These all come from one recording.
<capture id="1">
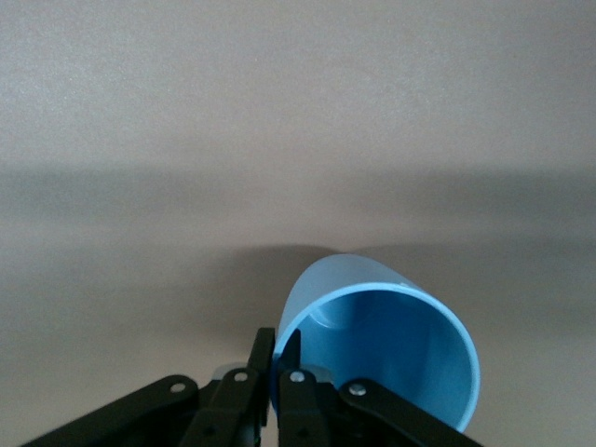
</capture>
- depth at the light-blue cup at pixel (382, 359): 20.2 cm.
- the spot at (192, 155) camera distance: 21.3 cm.
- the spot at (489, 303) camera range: 24.9 cm.
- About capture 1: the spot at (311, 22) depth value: 19.7 cm.
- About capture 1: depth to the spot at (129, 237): 22.5 cm.
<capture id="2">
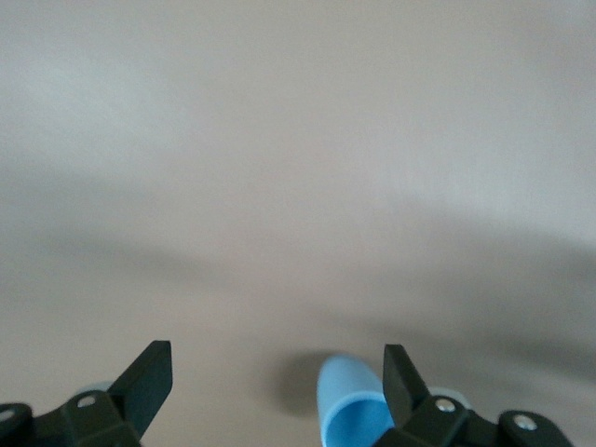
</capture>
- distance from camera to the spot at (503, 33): 37.9 cm.
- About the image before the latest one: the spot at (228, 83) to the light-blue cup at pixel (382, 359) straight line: 17.8 cm.
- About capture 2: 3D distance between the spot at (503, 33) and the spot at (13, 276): 57.7 cm.
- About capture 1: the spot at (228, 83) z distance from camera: 20.4 cm.
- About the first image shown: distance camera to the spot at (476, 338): 25.6 cm.
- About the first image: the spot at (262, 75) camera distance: 20.4 cm.
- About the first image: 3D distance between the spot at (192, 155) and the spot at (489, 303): 22.0 cm.
